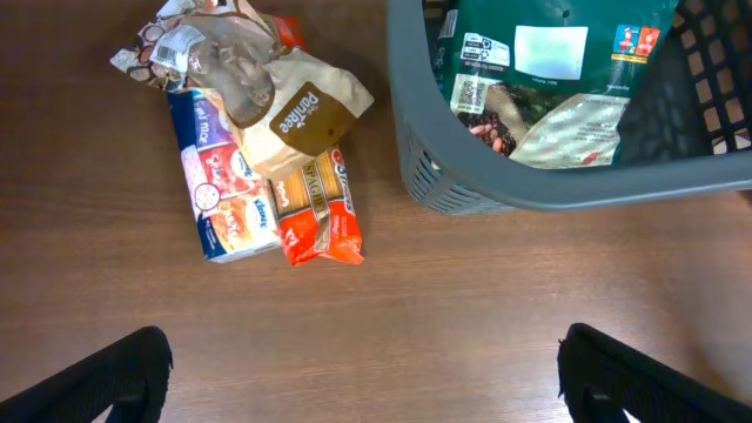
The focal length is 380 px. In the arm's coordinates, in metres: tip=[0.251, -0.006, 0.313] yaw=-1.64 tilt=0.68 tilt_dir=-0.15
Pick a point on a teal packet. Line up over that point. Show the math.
Teal packet: at (542, 60)
Going straight down, the gripper lands at: (356, 308)
Gap right in the picture ≈ 0.159 m
Gap up in the picture ≈ 0.220 m
Picture right, in the arm's axes = (cos(yaw), sin(yaw)) = (cos(-1.64), sin(-1.64)) = (-0.069, -0.998)
Picture up, in the arm's axes = (-sin(yaw), cos(yaw)) = (0.998, -0.069)
Move = gap right × picture right + gap up × picture up = 0.159 × (-0.069, -0.998) + 0.220 × (0.998, -0.069) = (0.209, -0.174) m
Goal = tip + move = (0.251, -0.006) + (0.209, -0.174) = (0.460, -0.180) m
Length of the move = √(0.209² + (-0.174)²) = 0.272 m
Lined up already (within 0.02 m)? 0.272 ≥ 0.02, so no
